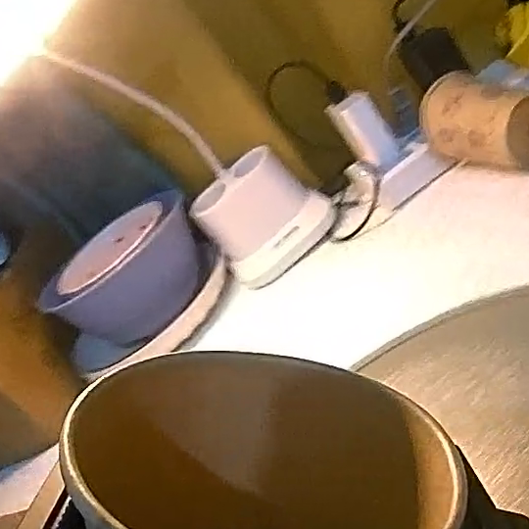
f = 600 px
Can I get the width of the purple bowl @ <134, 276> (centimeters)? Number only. 13.5
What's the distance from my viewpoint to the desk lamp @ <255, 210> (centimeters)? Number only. 52.4
